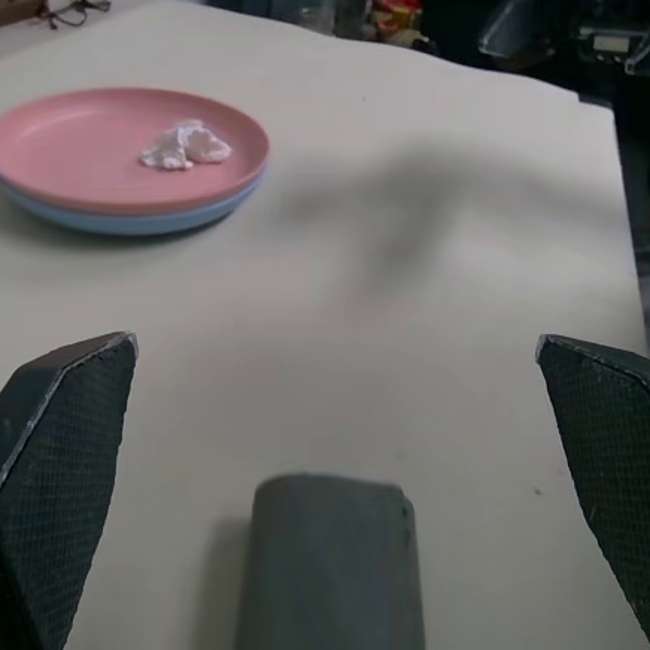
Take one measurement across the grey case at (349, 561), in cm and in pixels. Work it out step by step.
Actual span ≈ 5.6 cm
Opposite edges: (246, 561), (418, 561)
Apparent span = 418 − 246 = 172 px
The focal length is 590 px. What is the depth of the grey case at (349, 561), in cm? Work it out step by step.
Distance = focal length × actual span ÷ apparent span = 590 × 5.6 ÷ 172 = 19.2 cm
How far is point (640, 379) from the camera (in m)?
0.07
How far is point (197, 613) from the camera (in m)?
0.19
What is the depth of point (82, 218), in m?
0.33
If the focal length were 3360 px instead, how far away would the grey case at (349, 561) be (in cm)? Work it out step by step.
Distance = focal length × actual span ÷ apparent span = 3360 × 5.6 ÷ 172 = 109.4 cm
